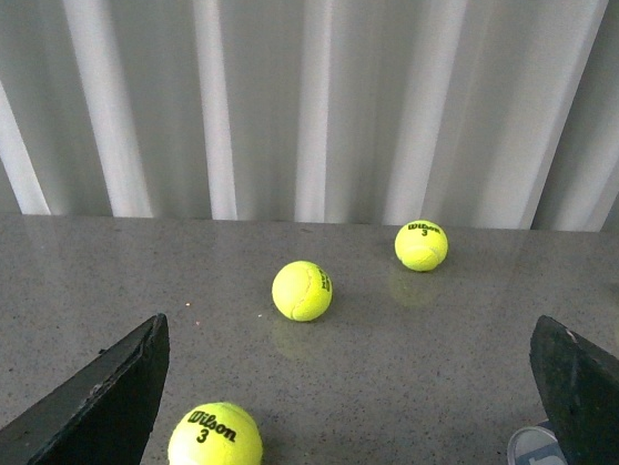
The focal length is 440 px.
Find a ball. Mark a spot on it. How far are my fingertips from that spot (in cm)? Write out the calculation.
Where the fingertips would meet: pixel (344, 334), depth ≈ 10.2 cm
Ball: pixel (215, 442), depth ≈ 31.0 cm
Ahead = object depth - fingertip depth = 31.0 - 10.2 = 20.8 cm
Right of the fingertips ≈ -7.2 cm
Down from the fingertips ≈ 12.1 cm
Total distance = sqrt(ahead^2 + right^2 + down^2) = sqrt(20.8^2 + (-7.2)^2 + 12.1^2) = 25.1 cm
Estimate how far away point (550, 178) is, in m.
0.693
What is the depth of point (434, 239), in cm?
57.8
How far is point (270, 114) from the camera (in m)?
0.643
